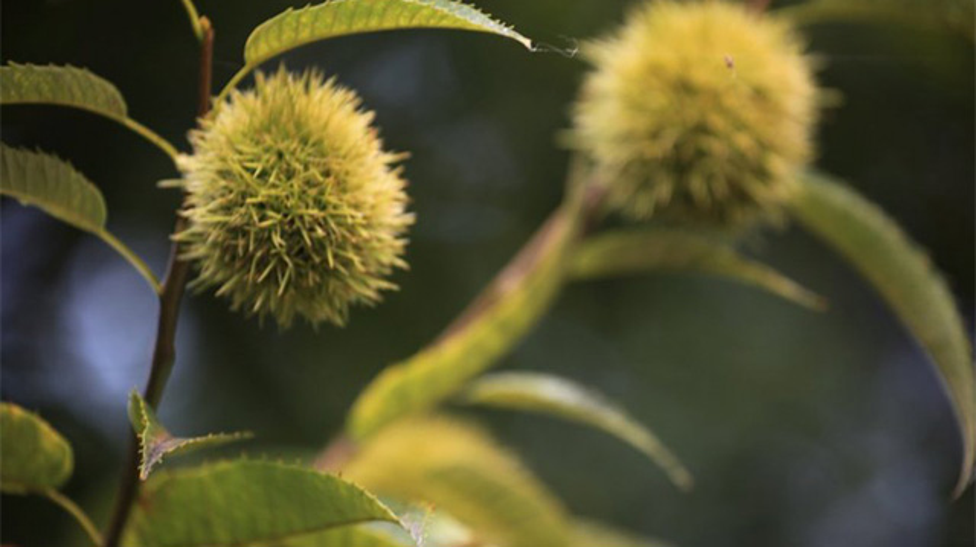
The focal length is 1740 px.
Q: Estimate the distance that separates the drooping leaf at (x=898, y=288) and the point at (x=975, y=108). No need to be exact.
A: 18cm.
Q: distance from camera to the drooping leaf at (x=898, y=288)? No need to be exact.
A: 53cm.
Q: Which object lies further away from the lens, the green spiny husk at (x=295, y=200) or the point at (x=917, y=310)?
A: The point at (x=917, y=310).
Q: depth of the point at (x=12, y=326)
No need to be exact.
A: 50cm.
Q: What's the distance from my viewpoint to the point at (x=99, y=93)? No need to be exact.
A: 36cm.
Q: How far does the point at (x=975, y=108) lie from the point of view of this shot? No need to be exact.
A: 69cm.
